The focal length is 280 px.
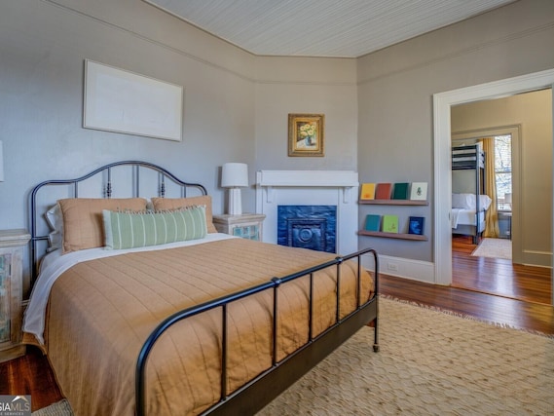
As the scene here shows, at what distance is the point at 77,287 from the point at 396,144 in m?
3.74

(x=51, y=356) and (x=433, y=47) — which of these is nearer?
(x=51, y=356)

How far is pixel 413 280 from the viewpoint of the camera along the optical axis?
11.8ft

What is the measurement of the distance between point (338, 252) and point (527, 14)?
11.2ft

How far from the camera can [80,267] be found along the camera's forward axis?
1.65 meters

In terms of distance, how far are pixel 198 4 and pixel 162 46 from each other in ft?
1.91

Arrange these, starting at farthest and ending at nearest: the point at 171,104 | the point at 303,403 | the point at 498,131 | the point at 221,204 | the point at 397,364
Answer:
the point at 498,131 > the point at 221,204 > the point at 171,104 > the point at 397,364 > the point at 303,403

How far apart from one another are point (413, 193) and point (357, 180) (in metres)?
0.79

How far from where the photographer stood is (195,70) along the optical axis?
3392 mm

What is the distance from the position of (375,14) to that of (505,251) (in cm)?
482

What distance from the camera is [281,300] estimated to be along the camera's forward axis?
1280mm

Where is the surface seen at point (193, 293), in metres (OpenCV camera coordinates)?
(-0.36, 0.37, 1.21)

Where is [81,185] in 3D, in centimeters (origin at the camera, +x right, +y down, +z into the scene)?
(-175, -20, 255)

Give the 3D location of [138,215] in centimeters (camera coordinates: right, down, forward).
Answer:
(-108, 6, 222)

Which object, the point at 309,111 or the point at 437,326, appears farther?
the point at 309,111

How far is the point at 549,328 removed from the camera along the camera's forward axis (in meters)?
2.25

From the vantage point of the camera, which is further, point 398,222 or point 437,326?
point 398,222

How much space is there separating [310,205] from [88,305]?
3.22m

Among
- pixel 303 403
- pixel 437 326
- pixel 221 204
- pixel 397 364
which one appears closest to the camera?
pixel 303 403

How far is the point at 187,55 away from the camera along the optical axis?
10.9ft

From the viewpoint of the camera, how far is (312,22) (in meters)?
3.33

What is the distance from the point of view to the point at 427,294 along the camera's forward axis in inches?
121

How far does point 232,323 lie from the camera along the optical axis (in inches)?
41.6
